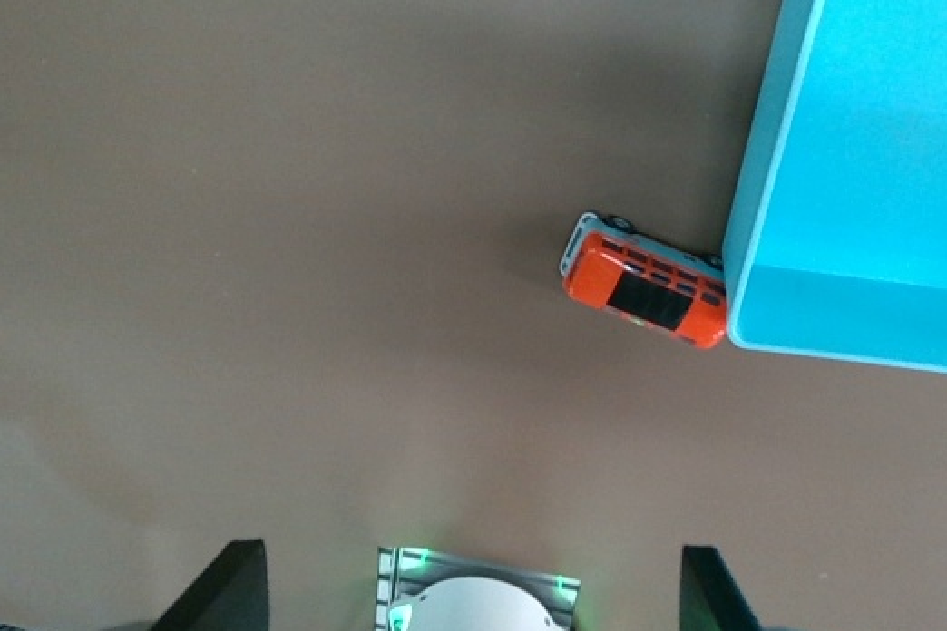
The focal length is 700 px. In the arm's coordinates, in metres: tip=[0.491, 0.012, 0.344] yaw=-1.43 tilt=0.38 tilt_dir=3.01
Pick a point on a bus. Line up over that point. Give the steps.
Bus: at (644, 285)
Spot straight below the gripper: (557, 160)
Error right in the picture ≈ 0.058 m
Error up in the picture ≈ -0.065 m
Picture right, in the arm's axes = (cos(yaw), sin(yaw)) = (cos(-1.43), sin(-1.43)) = (0.140, -0.990)
Picture up, in the arm's axes = (-sin(yaw), cos(yaw)) = (0.990, 0.140)
Move = error right × picture right + error up × picture up = 0.058 × (0.140, -0.990) + (-0.065) × (0.990, 0.140) = (-0.056, -0.067) m
New position = tip + move = (0.491, 0.012) + (-0.056, -0.067) = (0.435, -0.055) m
Distance to move = √((-0.056)² + (-0.067)²) = 0.087 m
Lined up already (within 0.02 m)? 0.087 ≥ 0.02, so no
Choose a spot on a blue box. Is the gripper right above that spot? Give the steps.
Blue box: at (920, 142)
Spot straight below the gripper: (557, 160)
Error right in the picture ≈ 0.229 m
Error up in the picture ≈ 0.016 m
Picture right, in the arm's axes = (cos(yaw), sin(yaw)) = (cos(-1.43), sin(-1.43)) = (0.140, -0.990)
Picture up, in the arm's axes = (-sin(yaw), cos(yaw)) = (0.990, 0.140)
Move = error right × picture right + error up × picture up = 0.229 × (0.140, -0.990) + 0.016 × (0.990, 0.140) = (0.048, -0.224) m
New position = tip + move = (0.491, 0.012) + (0.048, -0.224) = (0.539, -0.212) m
Distance to move = √(0.048² + (-0.224)²) = 0.229 m
Lined up (within 0.02 m)? 0.229 ≥ 0.02, so no
